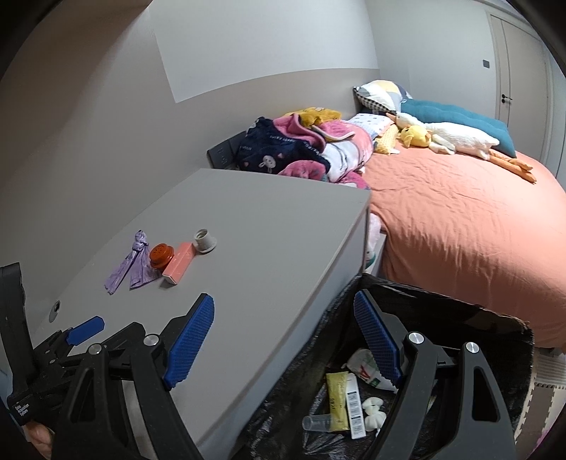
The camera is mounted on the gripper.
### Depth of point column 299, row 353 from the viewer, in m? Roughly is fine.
0.26 meters

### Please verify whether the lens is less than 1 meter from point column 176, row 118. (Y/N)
Y

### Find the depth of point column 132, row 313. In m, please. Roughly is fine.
0.25 meters

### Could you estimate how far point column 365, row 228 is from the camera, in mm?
380 millimeters

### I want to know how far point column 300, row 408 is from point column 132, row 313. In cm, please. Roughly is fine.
32 centimeters

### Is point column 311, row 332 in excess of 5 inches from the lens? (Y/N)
Y

